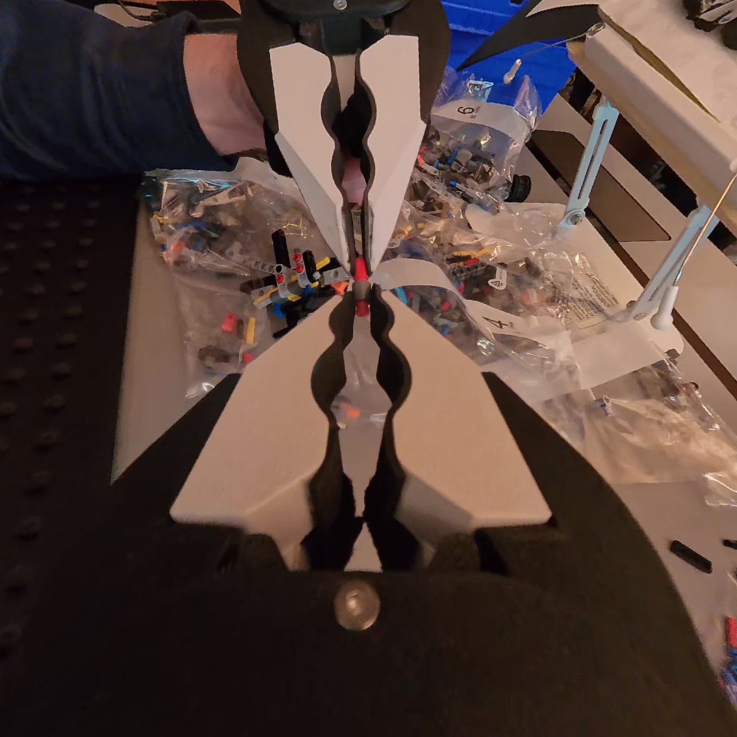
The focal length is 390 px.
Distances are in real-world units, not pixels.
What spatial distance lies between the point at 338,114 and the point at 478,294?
198mm

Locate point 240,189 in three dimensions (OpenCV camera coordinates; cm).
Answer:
(-10.8, -15.3, 31.5)

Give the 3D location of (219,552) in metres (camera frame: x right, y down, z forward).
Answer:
(-0.023, 0.027, 0.061)

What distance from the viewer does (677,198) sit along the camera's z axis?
1538 mm

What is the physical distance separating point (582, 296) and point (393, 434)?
0.35 meters

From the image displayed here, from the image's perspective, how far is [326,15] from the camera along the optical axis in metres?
0.15

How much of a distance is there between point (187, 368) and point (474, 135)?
0.42 meters

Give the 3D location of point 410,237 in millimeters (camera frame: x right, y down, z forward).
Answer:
(38, -121, 344)

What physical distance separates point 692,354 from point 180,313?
0.47m

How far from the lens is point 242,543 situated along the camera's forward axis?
0.06 metres

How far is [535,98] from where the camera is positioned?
18.45 inches

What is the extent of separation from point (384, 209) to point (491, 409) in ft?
0.31

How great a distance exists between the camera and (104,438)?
0.22 metres

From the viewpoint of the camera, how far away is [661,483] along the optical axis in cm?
30.0

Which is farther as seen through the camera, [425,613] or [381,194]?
[381,194]

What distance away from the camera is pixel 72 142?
27.3 centimetres

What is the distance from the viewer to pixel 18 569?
180mm

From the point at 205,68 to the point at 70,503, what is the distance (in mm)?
280

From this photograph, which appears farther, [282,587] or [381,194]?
[381,194]

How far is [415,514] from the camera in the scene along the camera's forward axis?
7.4 cm
